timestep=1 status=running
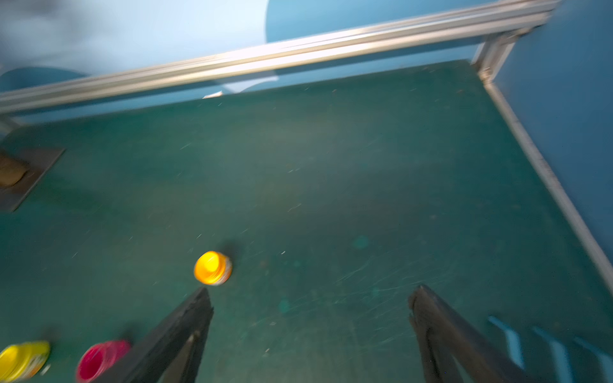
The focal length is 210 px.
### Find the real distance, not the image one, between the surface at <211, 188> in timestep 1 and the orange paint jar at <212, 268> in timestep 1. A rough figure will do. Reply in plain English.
I get 14 centimeters.

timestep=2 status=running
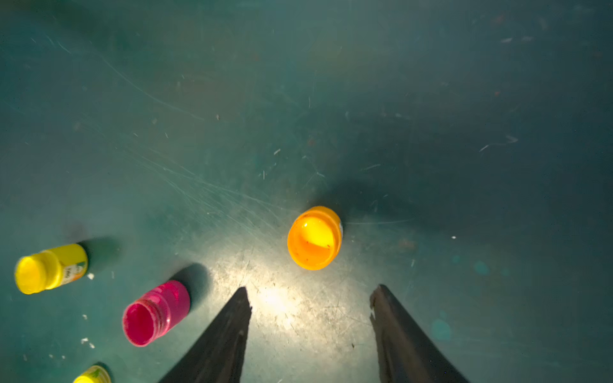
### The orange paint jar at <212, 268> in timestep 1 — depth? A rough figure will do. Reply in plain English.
Maybe 27 centimeters.

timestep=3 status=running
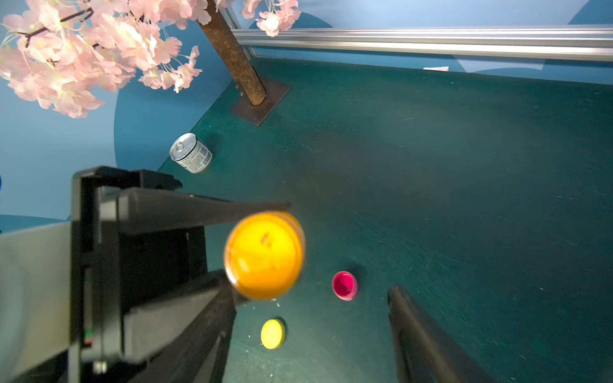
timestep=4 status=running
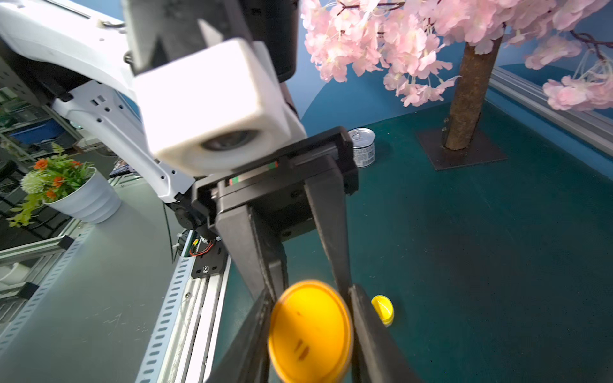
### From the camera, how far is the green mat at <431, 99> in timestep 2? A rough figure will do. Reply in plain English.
Roughly 15 centimeters from the viewpoint.

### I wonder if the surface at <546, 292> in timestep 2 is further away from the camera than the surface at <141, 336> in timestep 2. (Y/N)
N

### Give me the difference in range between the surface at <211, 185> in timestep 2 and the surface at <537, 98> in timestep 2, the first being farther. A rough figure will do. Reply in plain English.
5 centimeters more distance.

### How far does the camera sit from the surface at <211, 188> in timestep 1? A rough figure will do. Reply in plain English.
Close to 37 centimeters.

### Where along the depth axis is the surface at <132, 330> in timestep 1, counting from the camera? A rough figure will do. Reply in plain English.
About 27 centimeters from the camera.

